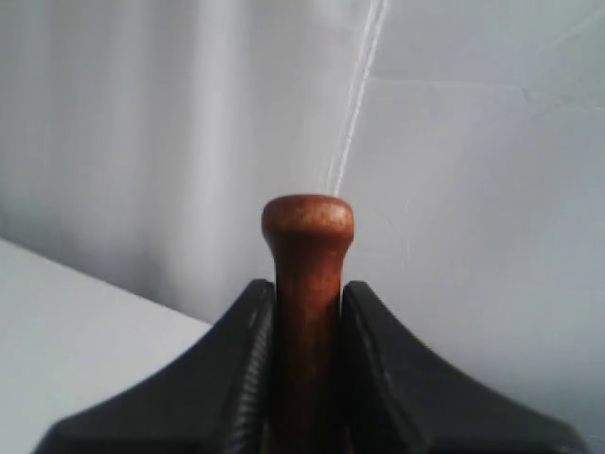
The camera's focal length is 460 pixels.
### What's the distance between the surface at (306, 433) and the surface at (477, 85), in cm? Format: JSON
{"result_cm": 57.8}

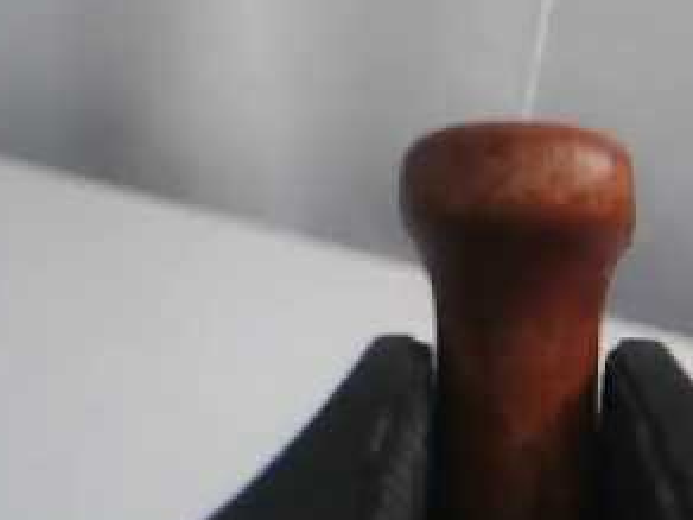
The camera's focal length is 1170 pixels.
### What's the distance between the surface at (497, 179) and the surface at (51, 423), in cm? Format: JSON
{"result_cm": 44.6}

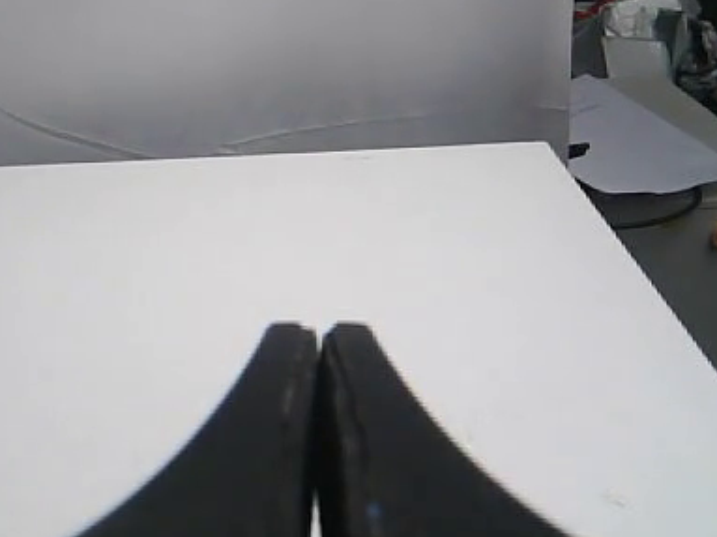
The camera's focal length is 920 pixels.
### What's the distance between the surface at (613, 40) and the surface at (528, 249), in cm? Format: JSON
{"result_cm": 117.1}

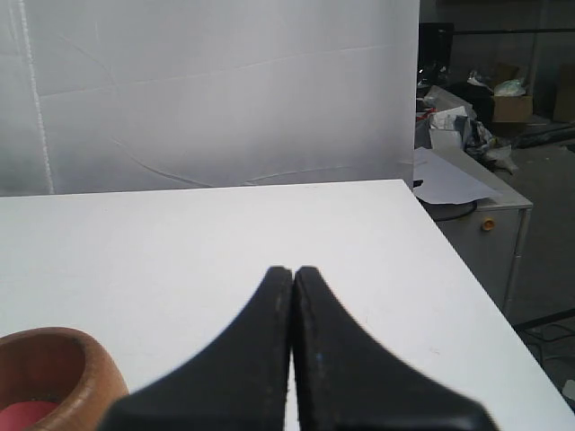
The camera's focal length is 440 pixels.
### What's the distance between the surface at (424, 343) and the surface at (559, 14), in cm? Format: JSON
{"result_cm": 234.8}

